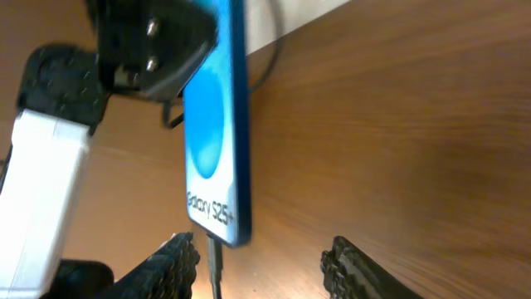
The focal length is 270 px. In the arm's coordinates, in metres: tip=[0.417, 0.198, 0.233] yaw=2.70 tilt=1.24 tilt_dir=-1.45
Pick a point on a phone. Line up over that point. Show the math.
Phone: pixel (216, 94)
Spot straight below the gripper: (527, 276)
Error right in the picture ≈ -0.006 m
Error up in the picture ≈ 0.065 m
Picture right, in the arm's axes = (cos(yaw), sin(yaw)) = (cos(2.70), sin(2.70)) = (-0.904, 0.427)
Picture up, in the arm's axes = (-sin(yaw), cos(yaw)) = (-0.427, -0.904)
Move = error right * picture right + error up * picture up = -0.006 * (-0.904, 0.427) + 0.065 * (-0.427, -0.904) = (-0.022, -0.061) m
New position = tip + move = (0.417, 0.198) + (-0.022, -0.061) = (0.395, 0.137) m
Length of the move = sqrt((-0.022)^2 + (-0.061)^2) = 0.065 m
Lined up to begin with (within 0.02 m)? 0.065 >= 0.02, so no
